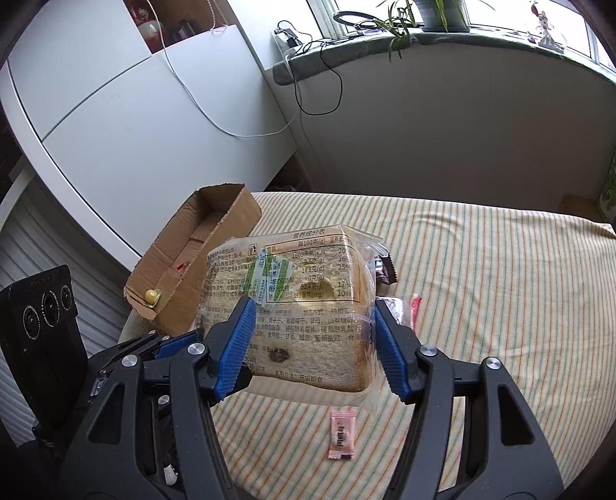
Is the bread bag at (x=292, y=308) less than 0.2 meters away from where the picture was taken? Yep.
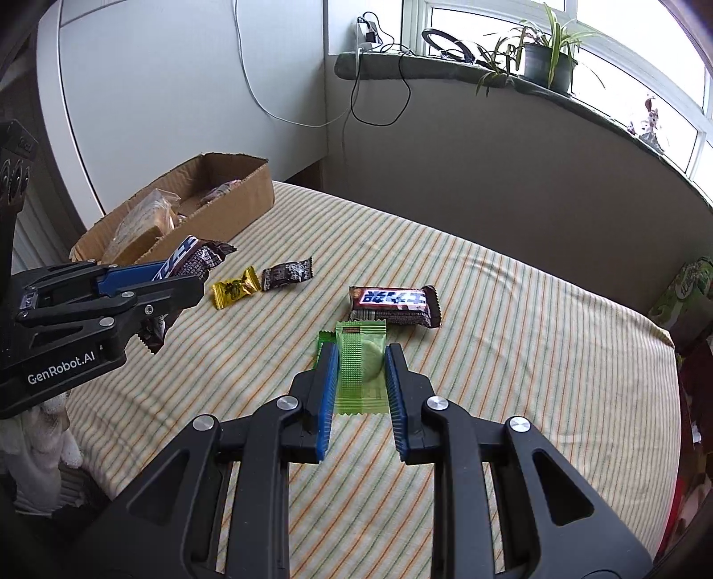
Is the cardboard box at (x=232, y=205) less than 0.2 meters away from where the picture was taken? Nope.
